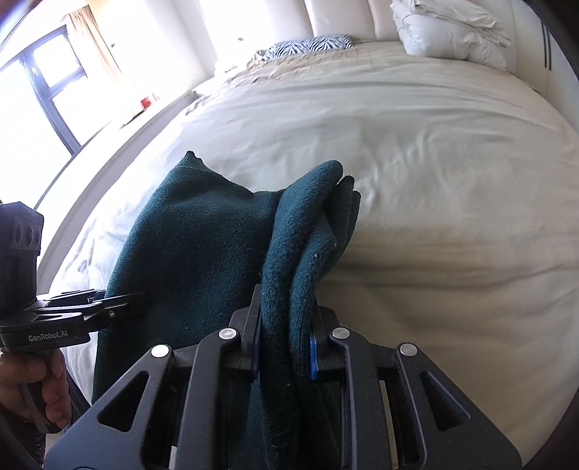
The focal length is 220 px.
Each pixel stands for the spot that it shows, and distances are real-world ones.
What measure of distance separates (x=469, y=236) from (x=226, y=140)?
587 millimetres

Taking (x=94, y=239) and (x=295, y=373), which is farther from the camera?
(x=94, y=239)

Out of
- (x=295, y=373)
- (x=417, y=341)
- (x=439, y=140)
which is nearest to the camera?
(x=295, y=373)

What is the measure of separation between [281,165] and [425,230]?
0.920 ft

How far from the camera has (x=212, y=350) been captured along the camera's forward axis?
66 millimetres

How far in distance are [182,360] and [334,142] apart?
443mm

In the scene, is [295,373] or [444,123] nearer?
[295,373]

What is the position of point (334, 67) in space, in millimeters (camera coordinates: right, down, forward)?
(246, -784, 823)

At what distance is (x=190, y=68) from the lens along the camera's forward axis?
5.264ft

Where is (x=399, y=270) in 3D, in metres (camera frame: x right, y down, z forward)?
(0.134, 0.042, 0.230)

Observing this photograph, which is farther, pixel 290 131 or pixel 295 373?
pixel 290 131

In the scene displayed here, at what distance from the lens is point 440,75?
1.930ft

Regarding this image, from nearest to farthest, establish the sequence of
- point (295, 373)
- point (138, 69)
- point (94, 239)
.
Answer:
point (295, 373) → point (94, 239) → point (138, 69)

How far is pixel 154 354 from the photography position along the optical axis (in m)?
0.061

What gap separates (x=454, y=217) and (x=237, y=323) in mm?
311

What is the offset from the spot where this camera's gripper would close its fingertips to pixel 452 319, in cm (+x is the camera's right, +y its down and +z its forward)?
(18.2, 5.6, 4.7)

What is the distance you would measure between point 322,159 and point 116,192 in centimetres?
69.7

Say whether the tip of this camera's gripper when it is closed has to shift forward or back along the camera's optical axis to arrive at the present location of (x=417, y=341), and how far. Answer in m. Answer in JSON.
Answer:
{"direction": "forward", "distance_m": 0.049}

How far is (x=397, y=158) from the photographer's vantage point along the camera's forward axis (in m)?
0.345

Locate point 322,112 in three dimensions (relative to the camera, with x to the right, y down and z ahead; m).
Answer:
(0.105, -0.318, 0.521)

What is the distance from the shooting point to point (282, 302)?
0.295 feet

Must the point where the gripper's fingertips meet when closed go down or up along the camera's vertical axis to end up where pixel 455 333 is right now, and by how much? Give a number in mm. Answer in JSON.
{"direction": "down", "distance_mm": 69}

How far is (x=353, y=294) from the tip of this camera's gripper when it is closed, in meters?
0.132

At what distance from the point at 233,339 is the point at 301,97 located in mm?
746

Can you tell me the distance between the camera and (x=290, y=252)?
100mm

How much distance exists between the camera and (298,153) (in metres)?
0.425

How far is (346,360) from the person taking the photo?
0.207ft
